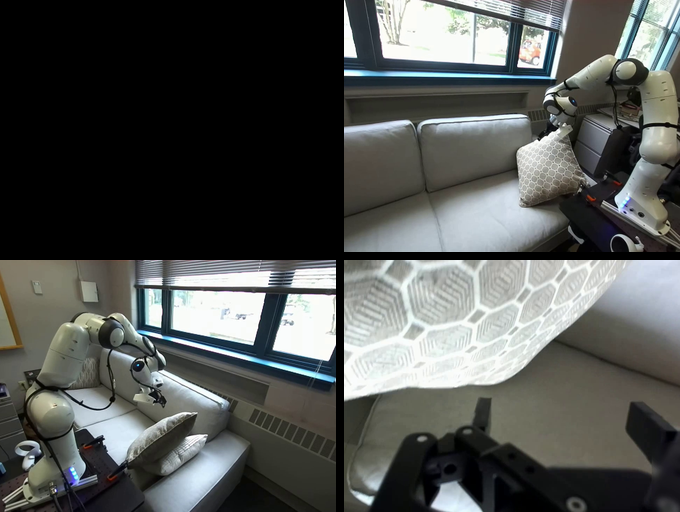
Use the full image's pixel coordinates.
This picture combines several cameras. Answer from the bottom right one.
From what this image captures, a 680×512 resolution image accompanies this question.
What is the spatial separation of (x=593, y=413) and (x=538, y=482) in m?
0.520

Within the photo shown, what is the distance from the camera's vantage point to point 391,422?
1.478 ft

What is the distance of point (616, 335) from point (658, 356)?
0.434ft

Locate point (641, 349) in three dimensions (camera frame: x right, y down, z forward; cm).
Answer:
(32.1, -8.9, 64.6)

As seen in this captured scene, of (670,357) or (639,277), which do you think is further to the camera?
(670,357)

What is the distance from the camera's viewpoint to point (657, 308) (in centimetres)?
55.5

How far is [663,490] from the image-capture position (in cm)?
7.5

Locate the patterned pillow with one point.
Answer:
(437, 312)

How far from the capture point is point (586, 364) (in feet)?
2.108

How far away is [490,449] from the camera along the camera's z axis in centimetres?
9.7

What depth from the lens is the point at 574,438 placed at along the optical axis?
53.7 centimetres

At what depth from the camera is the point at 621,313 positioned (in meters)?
0.574

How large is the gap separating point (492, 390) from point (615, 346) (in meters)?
0.340

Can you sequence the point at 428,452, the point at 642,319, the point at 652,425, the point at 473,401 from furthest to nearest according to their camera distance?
the point at 642,319
the point at 473,401
the point at 652,425
the point at 428,452

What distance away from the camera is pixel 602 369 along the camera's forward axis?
654mm

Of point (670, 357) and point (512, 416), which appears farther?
point (670, 357)

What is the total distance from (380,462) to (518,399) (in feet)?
0.889

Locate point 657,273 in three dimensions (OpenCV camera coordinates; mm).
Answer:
(278, -216, 498)
